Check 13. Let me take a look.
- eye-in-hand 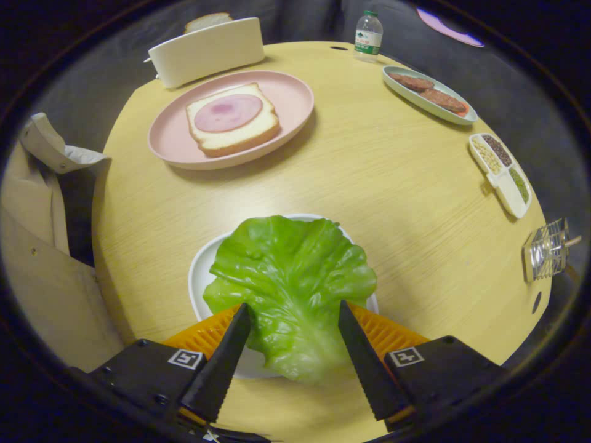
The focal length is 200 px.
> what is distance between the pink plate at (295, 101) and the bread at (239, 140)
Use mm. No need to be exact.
108
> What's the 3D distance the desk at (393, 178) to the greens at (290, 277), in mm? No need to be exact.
161
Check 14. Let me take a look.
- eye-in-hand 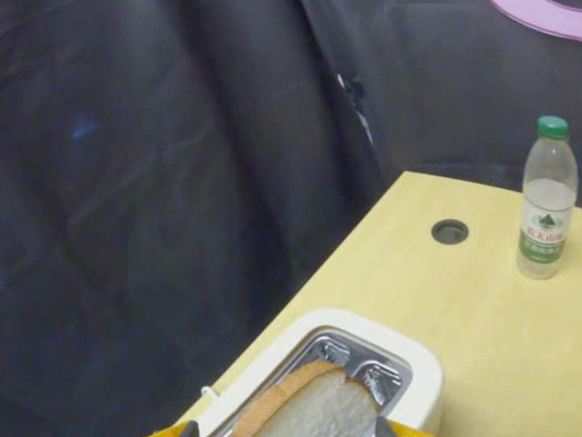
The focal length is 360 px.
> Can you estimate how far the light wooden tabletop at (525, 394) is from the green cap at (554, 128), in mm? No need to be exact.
307
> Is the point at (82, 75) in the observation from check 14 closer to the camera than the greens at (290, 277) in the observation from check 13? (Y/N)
N
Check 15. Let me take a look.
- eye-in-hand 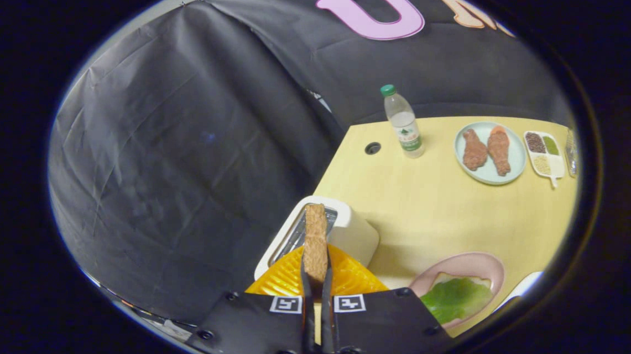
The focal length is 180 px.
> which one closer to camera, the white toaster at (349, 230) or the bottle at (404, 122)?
white toaster
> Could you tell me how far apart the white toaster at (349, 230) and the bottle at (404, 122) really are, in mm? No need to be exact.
299
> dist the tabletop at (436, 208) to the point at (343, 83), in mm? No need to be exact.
577
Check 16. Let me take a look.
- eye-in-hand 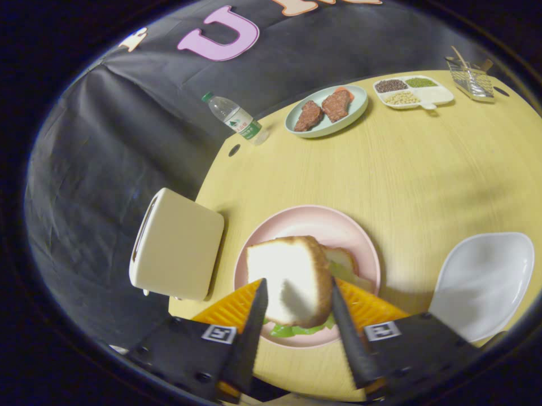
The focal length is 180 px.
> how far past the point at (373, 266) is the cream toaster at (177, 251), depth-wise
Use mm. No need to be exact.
142
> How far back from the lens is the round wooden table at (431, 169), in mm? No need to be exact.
168
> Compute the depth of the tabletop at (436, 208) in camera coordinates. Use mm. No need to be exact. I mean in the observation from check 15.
322
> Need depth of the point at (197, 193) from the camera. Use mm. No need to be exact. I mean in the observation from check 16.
847
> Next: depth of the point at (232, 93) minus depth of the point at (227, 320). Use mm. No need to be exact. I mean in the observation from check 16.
531
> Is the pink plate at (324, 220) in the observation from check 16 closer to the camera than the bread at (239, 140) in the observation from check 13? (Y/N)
N
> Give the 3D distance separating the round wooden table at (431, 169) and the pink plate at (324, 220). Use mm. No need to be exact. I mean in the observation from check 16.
170
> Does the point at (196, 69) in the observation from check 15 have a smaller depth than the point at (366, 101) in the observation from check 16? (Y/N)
N
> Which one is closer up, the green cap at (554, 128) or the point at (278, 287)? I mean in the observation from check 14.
green cap at (554, 128)
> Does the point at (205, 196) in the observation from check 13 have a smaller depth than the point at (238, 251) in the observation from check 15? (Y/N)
Y
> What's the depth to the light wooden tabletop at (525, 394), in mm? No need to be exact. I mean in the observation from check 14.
263
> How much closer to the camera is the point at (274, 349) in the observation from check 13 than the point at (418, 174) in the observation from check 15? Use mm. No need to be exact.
292
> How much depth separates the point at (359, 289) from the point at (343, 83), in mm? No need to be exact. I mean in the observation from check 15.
517
